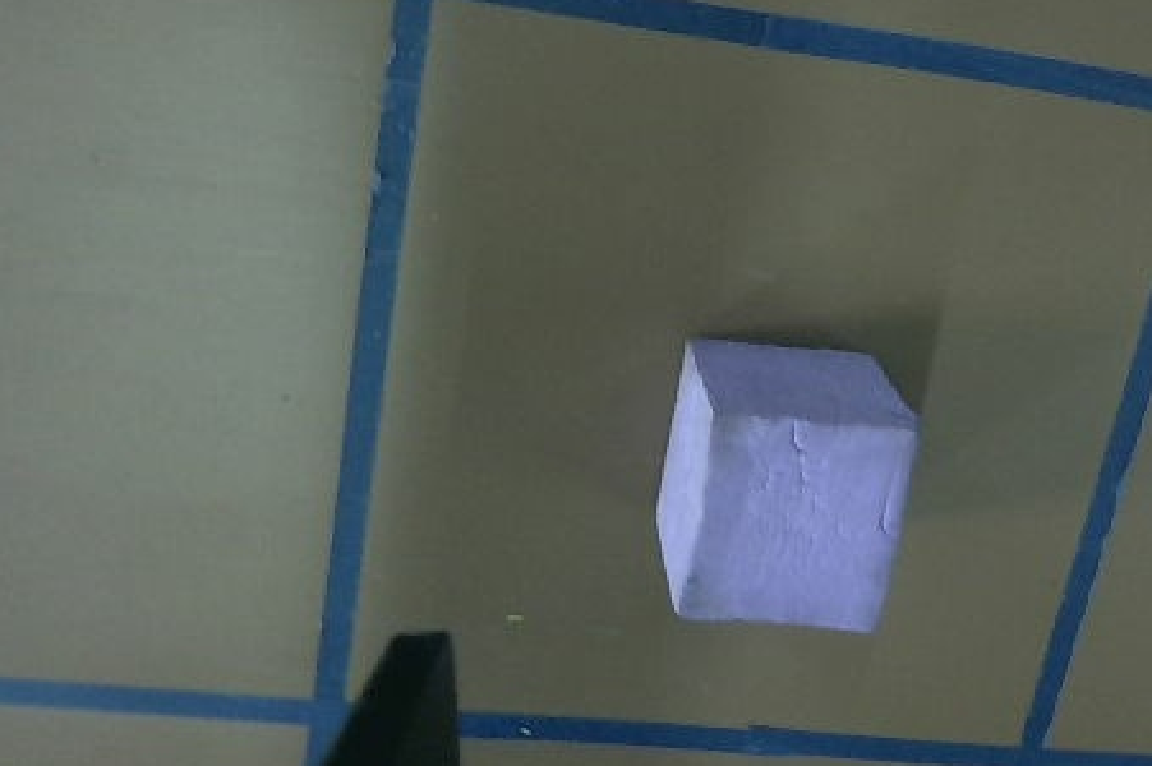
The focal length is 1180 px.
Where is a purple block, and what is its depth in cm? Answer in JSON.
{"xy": [790, 443], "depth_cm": 30.5}
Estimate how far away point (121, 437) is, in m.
0.347
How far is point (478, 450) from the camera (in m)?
0.361
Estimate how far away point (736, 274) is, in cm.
35.6
